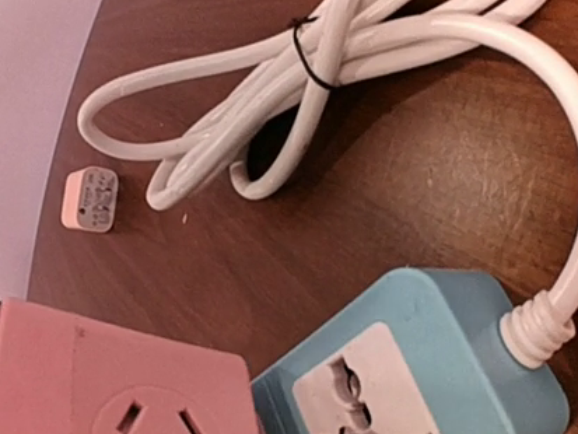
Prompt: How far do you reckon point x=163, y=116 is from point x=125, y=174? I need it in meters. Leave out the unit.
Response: 0.058

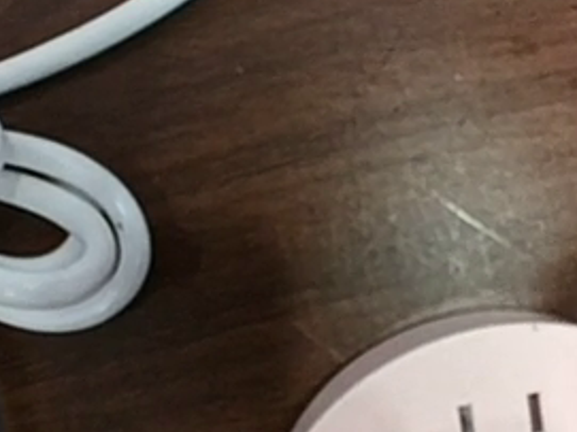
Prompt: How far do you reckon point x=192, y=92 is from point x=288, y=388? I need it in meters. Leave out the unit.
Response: 0.068

